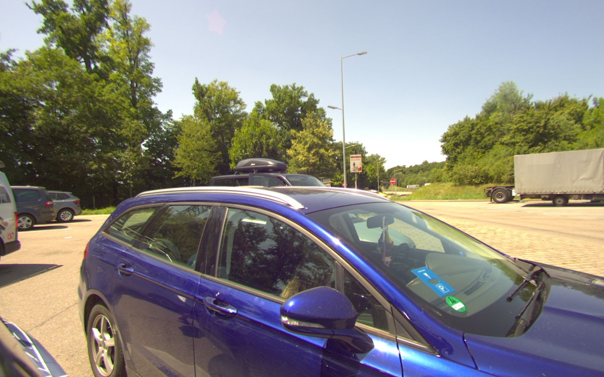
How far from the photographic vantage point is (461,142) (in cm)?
4645

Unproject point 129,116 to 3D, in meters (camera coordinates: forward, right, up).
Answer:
(30.85, -16.49, 6.68)

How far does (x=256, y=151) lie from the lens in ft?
112

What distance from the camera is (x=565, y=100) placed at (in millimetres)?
40651

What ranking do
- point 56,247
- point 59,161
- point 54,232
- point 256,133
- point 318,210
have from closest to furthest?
point 318,210
point 56,247
point 54,232
point 59,161
point 256,133

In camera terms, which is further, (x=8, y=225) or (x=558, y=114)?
(x=558, y=114)

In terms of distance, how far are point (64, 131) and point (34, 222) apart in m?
17.2

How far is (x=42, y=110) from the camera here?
76.7ft

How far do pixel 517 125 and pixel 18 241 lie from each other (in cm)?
4432

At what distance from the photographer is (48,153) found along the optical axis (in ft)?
79.2

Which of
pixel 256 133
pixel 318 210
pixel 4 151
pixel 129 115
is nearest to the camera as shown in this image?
pixel 318 210

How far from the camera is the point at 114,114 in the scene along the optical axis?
1212 inches

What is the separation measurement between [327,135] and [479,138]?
99.0 feet

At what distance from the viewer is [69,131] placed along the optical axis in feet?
79.9

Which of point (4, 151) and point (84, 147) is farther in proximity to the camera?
point (84, 147)

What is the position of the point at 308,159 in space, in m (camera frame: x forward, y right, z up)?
(23.68, 0.48, 2.05)

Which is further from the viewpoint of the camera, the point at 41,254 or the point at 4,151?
the point at 4,151

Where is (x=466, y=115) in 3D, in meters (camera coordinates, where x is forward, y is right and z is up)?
(48.61, 24.07, 10.38)

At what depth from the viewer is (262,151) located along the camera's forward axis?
34.6 metres

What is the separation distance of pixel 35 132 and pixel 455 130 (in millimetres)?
47534

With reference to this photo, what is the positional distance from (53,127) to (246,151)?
17.2m

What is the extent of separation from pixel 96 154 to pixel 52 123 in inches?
133

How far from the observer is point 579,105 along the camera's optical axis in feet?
129
